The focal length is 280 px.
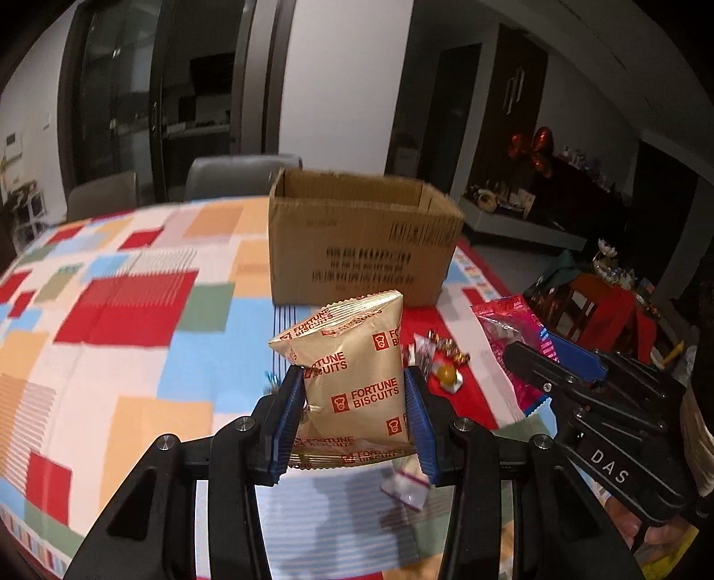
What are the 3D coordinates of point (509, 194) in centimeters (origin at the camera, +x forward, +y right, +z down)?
(229.9, 158.0, -110.4)

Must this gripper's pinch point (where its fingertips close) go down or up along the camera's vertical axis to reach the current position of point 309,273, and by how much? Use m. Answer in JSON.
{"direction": "up", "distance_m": 0.071}

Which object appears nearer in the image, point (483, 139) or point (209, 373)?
point (209, 373)

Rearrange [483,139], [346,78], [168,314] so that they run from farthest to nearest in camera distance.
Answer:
[483,139]
[346,78]
[168,314]

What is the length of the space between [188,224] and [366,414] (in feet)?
2.04

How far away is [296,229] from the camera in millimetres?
286

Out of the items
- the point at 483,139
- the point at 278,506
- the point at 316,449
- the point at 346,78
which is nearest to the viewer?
the point at 316,449

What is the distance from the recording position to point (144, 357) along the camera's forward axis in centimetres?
25.9

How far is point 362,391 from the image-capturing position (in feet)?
0.34

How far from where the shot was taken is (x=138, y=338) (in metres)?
0.28

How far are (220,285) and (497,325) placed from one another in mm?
372

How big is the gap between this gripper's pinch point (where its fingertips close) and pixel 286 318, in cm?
23.5

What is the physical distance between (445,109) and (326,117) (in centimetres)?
226.2

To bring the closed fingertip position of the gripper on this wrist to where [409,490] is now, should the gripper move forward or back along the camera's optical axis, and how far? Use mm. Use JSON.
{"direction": "forward", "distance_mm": 66}

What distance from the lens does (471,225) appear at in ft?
7.40

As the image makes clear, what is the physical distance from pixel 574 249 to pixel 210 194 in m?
3.69

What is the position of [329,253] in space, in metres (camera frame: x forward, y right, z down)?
(0.313, -0.028, -0.058)

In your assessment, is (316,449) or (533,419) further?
(533,419)

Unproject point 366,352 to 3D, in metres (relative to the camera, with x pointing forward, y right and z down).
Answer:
(0.109, 0.005, 0.020)

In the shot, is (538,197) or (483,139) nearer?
(483,139)

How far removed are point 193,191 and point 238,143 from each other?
3.167 feet

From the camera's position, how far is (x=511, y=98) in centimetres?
165.5

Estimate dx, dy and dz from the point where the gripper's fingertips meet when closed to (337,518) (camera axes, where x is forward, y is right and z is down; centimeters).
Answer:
(4.5, -1.3, 14.3)

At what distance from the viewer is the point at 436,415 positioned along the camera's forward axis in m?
0.08

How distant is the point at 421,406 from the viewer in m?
0.09

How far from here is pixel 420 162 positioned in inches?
129.04

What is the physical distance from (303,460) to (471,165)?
107.94 inches
